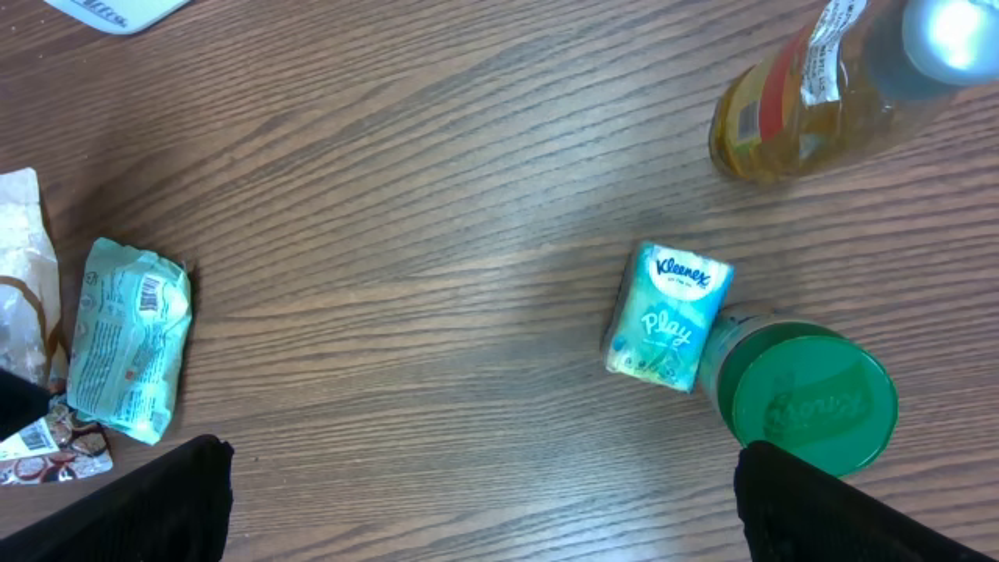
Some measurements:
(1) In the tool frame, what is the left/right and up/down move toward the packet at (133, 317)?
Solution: 24.6 centimetres left and 9.3 centimetres down.
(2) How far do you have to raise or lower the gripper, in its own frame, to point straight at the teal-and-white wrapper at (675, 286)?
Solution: 4.3 centimetres down.
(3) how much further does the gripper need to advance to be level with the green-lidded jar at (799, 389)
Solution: 10.4 centimetres.
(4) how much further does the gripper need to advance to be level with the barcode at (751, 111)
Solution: 15.9 centimetres.
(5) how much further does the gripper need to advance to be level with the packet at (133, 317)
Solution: 22.4 centimetres.
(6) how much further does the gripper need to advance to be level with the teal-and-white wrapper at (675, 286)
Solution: 16.9 centimetres.
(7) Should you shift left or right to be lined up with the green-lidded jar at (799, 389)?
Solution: Right.
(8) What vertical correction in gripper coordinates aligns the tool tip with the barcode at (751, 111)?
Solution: 4.7 centimetres up.
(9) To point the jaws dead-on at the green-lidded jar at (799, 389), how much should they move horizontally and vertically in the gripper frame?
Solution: 12.9 centimetres right and 6.1 centimetres down.
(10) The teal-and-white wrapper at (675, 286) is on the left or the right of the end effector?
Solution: Right.
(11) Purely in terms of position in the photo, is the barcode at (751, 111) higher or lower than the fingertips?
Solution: Higher.
